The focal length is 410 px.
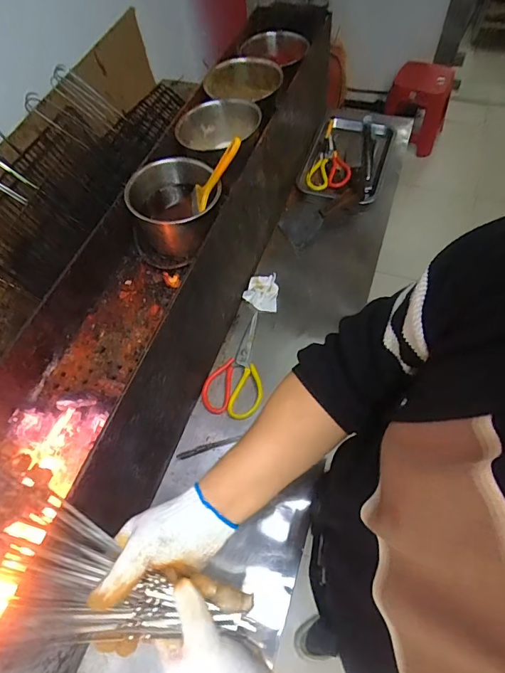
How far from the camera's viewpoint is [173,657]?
37.2 centimetres

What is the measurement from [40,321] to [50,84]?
64.6 cm

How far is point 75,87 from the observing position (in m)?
0.95

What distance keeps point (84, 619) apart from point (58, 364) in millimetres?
372

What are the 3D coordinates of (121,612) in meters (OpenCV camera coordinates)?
(-0.126, 0.266, 0.396)

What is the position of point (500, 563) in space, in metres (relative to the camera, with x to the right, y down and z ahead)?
(0.125, 0.114, 0.207)

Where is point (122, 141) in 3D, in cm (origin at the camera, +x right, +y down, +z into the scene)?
(-31.1, -46.6, 98.5)

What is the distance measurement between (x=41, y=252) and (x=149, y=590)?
738 millimetres

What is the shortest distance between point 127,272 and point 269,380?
32.6cm

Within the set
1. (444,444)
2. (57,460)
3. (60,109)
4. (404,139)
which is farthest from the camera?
(404,139)

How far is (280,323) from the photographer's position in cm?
84.0

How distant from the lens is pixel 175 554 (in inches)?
15.81

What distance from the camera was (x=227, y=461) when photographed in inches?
17.14

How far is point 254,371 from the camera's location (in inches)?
31.06

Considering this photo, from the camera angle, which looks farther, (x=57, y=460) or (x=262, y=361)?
(x=262, y=361)

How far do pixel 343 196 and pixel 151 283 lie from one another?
1.691 feet

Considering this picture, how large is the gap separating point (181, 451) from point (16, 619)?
1.181ft

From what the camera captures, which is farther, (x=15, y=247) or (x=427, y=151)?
(x=427, y=151)

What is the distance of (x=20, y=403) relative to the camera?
0.59 m

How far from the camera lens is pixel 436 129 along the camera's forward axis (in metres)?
1.99

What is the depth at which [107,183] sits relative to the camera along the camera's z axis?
1.03 m

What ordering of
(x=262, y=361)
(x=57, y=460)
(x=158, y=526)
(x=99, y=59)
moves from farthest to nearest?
(x=99, y=59)
(x=262, y=361)
(x=57, y=460)
(x=158, y=526)

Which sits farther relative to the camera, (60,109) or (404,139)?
(404,139)
